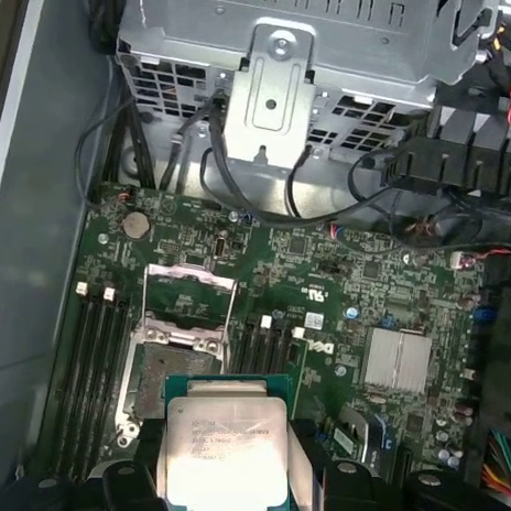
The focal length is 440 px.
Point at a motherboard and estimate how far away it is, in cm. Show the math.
Position in the image: (185, 286)
Edge pixels: (62, 325), (469, 403)
Apparent size = √((469 - 62)² + (403 - 325)²) = 414 px
Real size ≈ 31.0 cm
Distance from the camera = focal length × real size / apparent size = 440 × 31.0 / 414 = 32.9 cm
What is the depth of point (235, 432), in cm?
15.3
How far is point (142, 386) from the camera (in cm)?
32.3
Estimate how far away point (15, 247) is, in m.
0.23
